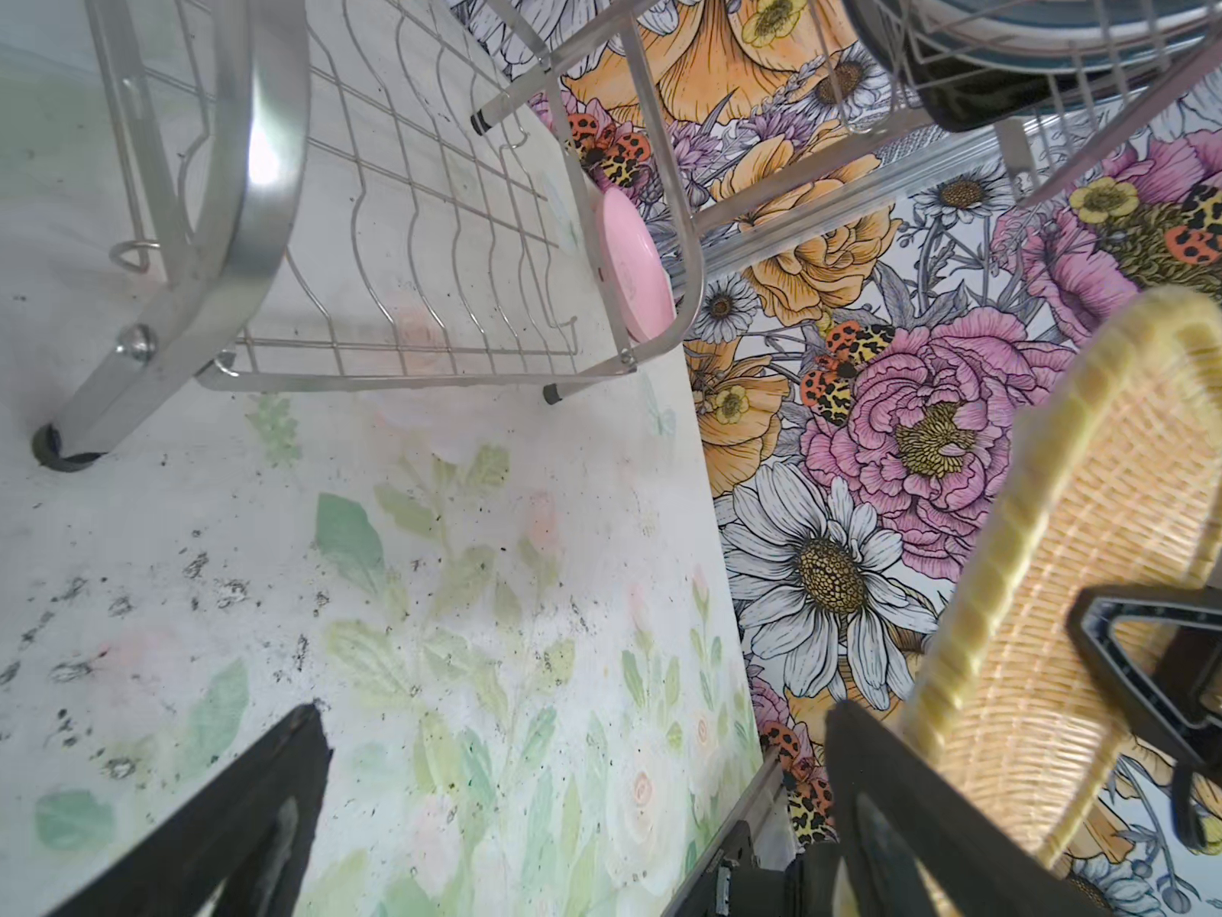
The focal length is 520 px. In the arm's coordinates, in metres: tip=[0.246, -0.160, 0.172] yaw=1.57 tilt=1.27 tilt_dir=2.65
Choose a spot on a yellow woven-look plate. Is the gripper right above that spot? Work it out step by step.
Yellow woven-look plate: at (1139, 466)
Spot straight below the gripper: (163, 755)
Gap right in the image ≈ 0.155 m
Gap up in the image ≈ 0.080 m
Image right, in the arm's axes = (cos(yaw), sin(yaw)) = (cos(1.57), sin(1.57)) = (0.001, 1.000)
Image up, in the arm's axes = (-sin(yaw), cos(yaw)) = (-1.000, 0.001)
Move = gap right · image right + gap up · image up = 0.155 · (0.001, 1.000) + 0.080 · (-1.000, 0.001) = (-0.080, 0.155) m
Goal = tip + move = (0.246, -0.160) + (-0.080, 0.155) = (0.166, -0.005) m
Distance to move = √((-0.080)² + 0.155²) = 0.174 m
Lined up (within 0.02 m)? 0.174 ≥ 0.02, so no
